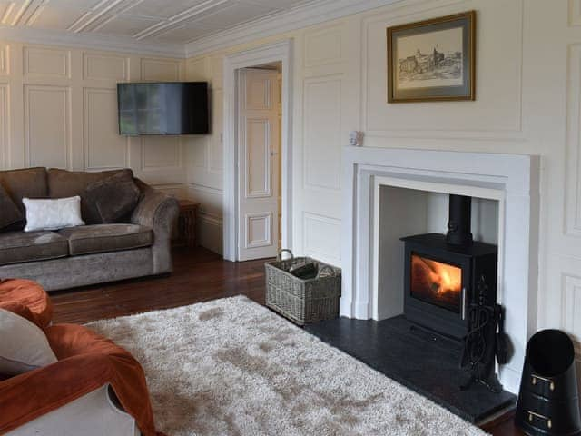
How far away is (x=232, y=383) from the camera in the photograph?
312cm

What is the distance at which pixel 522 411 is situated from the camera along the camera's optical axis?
8.87 feet

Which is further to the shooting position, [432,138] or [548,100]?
[432,138]

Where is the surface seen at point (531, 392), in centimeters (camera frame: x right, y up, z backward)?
(112, -82, -265)

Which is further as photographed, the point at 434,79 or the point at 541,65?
the point at 434,79

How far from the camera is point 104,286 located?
5.10m

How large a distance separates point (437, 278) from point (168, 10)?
3.14 metres

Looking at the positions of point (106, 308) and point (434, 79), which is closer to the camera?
point (434, 79)

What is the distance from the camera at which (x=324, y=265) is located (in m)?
4.42

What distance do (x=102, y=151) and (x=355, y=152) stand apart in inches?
138

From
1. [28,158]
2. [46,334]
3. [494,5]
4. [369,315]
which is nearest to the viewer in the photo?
[46,334]

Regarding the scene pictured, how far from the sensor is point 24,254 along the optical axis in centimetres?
467

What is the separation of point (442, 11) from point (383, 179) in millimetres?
1128

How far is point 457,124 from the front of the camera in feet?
10.9

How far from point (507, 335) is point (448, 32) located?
1.73 m

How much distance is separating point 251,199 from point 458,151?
307cm

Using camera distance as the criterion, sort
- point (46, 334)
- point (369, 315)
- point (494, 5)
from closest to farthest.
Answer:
1. point (46, 334)
2. point (494, 5)
3. point (369, 315)

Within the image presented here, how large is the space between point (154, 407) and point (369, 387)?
1.13 metres

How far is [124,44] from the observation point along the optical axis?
624 cm

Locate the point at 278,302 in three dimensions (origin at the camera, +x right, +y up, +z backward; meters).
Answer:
(-0.09, -0.64, -4.32)

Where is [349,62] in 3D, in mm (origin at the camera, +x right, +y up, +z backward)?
(422, 1122, -4094)

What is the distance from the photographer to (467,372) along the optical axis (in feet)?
10.4

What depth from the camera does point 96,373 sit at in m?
2.03
